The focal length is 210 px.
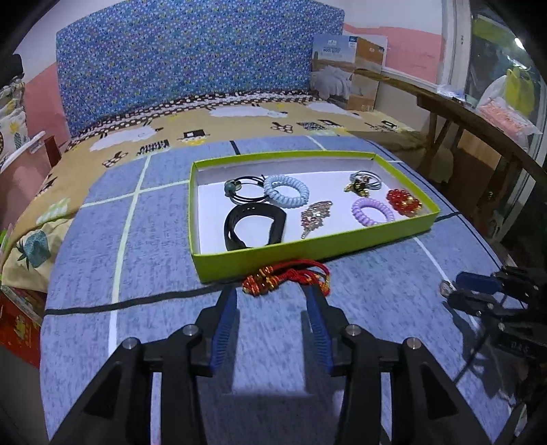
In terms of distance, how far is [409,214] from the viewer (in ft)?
0.75

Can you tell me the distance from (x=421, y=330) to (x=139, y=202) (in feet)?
1.08

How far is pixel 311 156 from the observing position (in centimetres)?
27.4

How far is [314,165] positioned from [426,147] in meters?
0.78

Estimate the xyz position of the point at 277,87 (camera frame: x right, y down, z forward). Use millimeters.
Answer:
(45, -1015, 1193)

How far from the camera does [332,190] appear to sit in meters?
0.26

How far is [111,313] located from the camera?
4.89 inches

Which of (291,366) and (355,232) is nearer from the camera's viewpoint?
(291,366)

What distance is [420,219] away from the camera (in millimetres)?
189

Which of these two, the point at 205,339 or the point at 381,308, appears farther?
the point at 381,308

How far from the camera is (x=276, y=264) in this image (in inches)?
6.22

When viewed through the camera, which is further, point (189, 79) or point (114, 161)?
point (189, 79)

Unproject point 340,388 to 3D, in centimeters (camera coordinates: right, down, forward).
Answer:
(4.5, 9.8, 10.3)

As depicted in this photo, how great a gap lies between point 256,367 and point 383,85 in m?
1.63

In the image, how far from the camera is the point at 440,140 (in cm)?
59.9

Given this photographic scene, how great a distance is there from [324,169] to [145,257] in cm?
25.7

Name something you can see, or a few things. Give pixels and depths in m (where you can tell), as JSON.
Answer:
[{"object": "red-and-gold braided cord bracelet", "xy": [285, 276]}, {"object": "lime-green cardboard tray", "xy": [308, 246], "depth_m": 0.157}]

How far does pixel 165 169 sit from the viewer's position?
0.28 metres
